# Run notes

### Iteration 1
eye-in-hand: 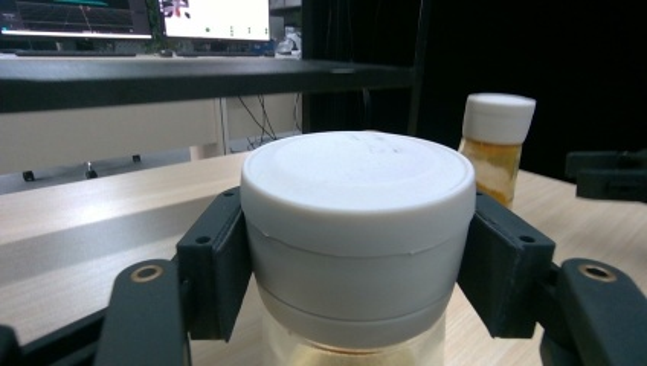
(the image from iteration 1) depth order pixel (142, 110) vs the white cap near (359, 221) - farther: Pixel (142, 110).

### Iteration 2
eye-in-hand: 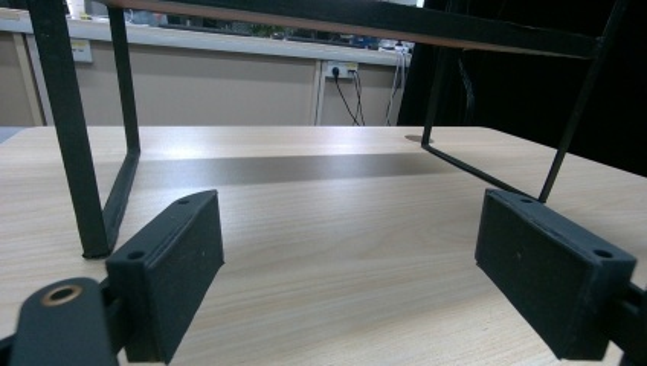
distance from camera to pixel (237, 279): 17.4 cm.
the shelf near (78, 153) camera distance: 16.1 cm.
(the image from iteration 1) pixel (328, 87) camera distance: 23.0 cm.
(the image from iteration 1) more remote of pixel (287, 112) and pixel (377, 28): Pixel (287, 112).
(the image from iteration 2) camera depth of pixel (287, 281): 17.8 cm.
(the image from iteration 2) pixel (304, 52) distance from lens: 144.8 cm.
